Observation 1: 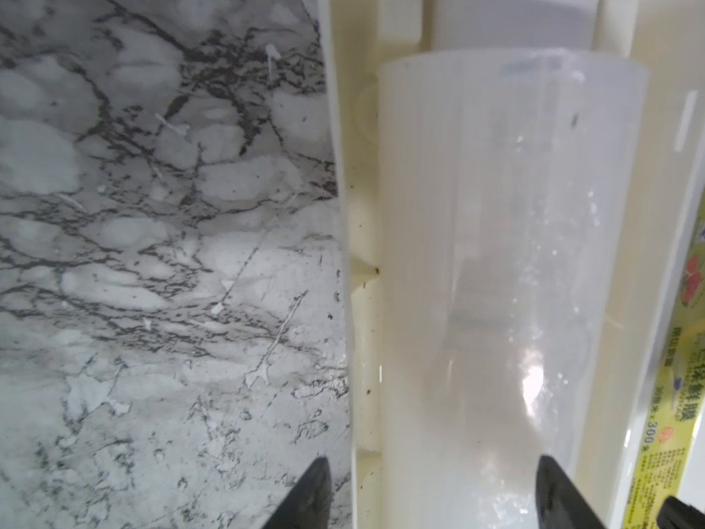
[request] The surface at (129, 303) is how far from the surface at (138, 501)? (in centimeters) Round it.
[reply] 8 centimetres.
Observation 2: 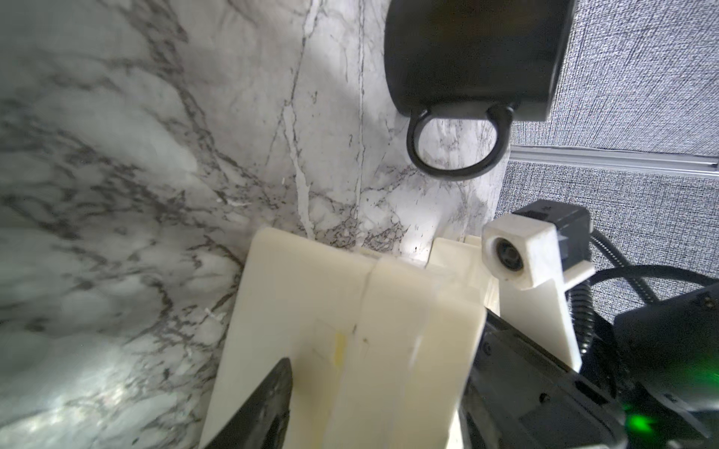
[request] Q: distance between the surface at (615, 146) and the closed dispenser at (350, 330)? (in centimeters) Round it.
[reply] 82 centimetres.
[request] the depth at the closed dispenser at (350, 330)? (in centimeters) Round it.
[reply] 8 centimetres.
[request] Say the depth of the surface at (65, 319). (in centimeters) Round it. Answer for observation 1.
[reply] 14 centimetres.
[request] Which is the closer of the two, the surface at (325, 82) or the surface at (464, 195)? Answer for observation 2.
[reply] The surface at (325, 82).
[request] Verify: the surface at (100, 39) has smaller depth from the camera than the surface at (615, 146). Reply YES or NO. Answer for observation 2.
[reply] YES.
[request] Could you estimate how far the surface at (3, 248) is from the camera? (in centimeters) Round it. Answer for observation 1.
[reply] 13 centimetres.
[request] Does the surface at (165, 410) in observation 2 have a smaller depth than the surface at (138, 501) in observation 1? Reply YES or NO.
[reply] YES.
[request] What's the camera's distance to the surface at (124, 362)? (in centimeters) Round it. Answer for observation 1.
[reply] 14 centimetres.
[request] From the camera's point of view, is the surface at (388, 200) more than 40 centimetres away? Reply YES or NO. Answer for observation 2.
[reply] NO.
